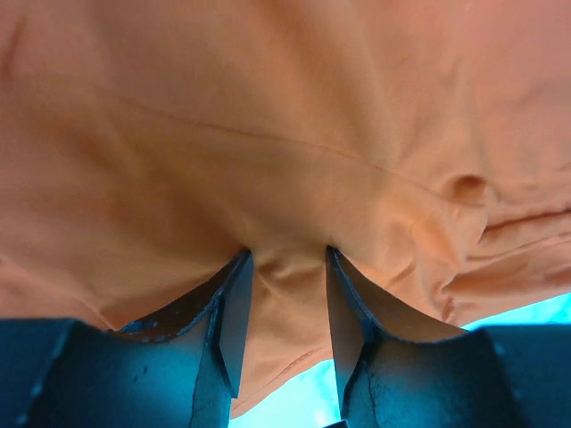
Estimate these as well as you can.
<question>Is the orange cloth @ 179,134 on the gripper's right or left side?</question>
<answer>Left.</answer>
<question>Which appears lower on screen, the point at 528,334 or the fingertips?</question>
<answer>The point at 528,334 is lower in the image.</answer>
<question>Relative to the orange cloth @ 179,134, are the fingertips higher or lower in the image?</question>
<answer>In the image, the fingertips appear lower than the orange cloth @ 179,134.</answer>
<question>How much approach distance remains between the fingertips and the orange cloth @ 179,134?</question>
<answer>Looks like 1.4 centimeters.</answer>
